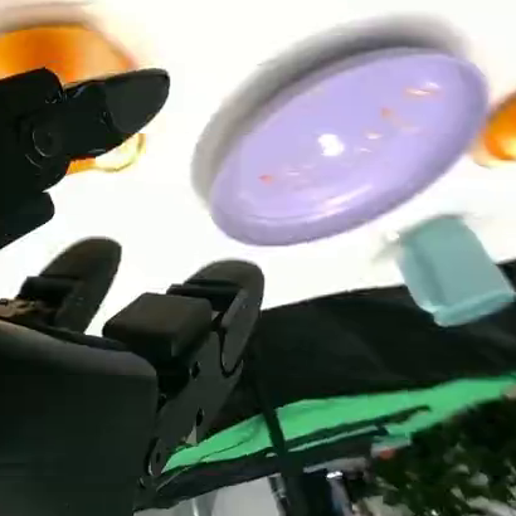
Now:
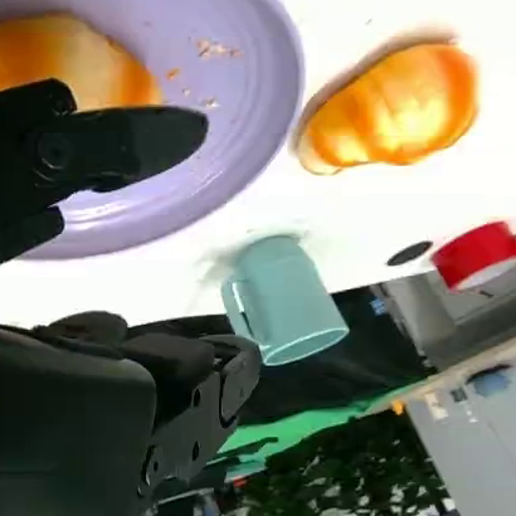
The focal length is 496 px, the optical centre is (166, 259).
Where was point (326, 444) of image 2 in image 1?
[469, 430]
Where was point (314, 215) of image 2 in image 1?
[478, 198]
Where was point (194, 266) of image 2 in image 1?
[368, 246]
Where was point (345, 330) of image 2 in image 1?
[511, 293]
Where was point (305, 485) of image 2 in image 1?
[448, 471]
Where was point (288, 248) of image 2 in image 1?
[455, 226]
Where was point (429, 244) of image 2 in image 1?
out of view
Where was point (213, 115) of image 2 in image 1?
[410, 134]
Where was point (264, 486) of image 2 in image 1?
[401, 470]
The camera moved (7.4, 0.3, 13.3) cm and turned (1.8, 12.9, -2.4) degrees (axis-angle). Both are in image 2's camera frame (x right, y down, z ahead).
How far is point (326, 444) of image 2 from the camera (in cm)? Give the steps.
Same point in image 1: (469, 430)
Lens distortion: small
Corrected for the turn = (469, 430) rotated by (-1.8, -12.9, 2.4) degrees = (328, 439)
Parallax in y = 439 − 444 = -5 px, too small to triangulate
Depth ≈ 401.4 cm
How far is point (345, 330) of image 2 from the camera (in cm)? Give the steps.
Same point in image 1: (511, 293)
Lens distortion: too large to triangulate
Depth ≈ 43.4 cm
